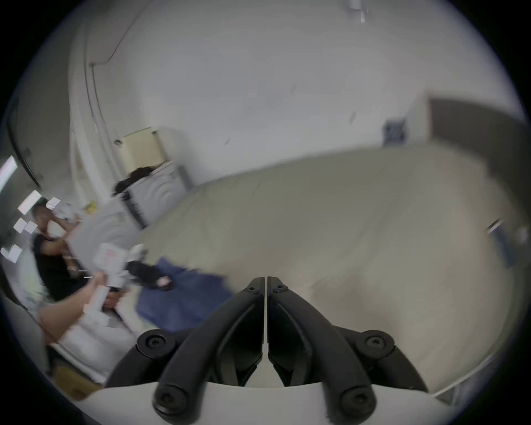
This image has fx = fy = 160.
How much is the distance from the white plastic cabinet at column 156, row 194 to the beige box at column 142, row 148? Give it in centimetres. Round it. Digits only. 56
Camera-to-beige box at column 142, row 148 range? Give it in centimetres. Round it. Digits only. 118
